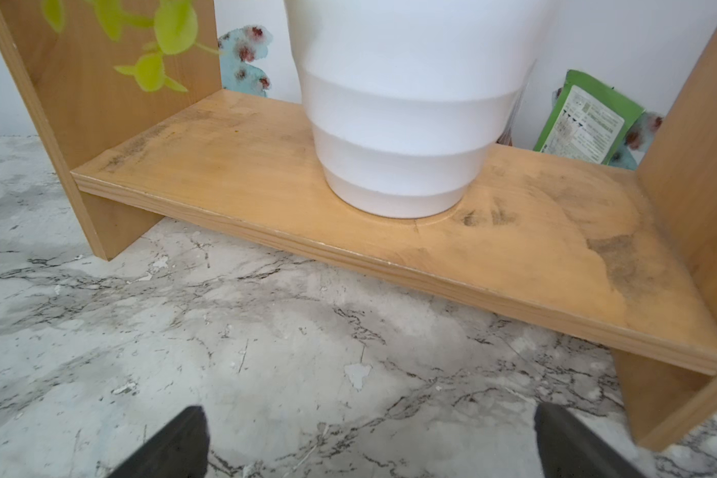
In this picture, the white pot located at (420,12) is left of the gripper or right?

right

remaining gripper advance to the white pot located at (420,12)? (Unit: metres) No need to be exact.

0.07 metres

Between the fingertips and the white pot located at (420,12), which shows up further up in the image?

the white pot located at (420,12)

